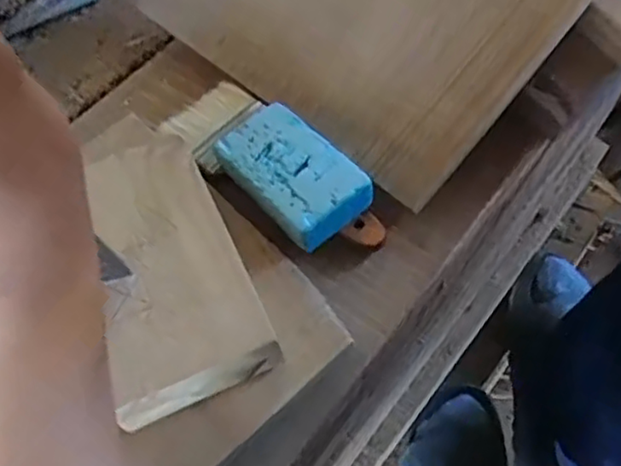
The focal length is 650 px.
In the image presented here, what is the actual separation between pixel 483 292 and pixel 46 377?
1.768 ft

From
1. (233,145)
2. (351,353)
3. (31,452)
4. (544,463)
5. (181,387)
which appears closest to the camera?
(31,452)

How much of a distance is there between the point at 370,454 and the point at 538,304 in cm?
27.9

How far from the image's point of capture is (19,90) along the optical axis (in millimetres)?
186

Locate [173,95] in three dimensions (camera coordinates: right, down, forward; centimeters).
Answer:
(-11.1, -11.2, 52.8)

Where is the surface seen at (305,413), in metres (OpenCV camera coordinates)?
(-0.003, 0.105, 0.380)

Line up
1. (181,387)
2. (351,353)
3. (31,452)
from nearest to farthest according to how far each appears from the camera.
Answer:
(31,452) → (181,387) → (351,353)

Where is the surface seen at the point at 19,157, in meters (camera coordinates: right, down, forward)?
(-0.082, -0.021, 0.184)

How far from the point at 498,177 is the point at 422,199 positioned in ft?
0.203

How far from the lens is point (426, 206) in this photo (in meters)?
0.434

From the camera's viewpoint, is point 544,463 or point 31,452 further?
point 544,463

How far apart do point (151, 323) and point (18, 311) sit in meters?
0.172

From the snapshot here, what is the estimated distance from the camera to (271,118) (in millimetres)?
455

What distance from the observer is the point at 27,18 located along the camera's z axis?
56.2 cm

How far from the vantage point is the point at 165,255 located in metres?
0.386

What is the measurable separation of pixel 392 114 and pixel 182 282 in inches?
7.22

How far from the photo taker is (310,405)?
0.382 meters

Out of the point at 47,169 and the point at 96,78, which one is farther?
the point at 96,78

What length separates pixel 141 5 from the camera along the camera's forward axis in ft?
1.900

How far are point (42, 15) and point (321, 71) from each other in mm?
269

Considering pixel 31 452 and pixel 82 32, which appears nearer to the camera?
pixel 31 452

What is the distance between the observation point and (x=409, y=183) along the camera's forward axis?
17.09 inches

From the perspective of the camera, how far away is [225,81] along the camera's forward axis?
20.46 inches
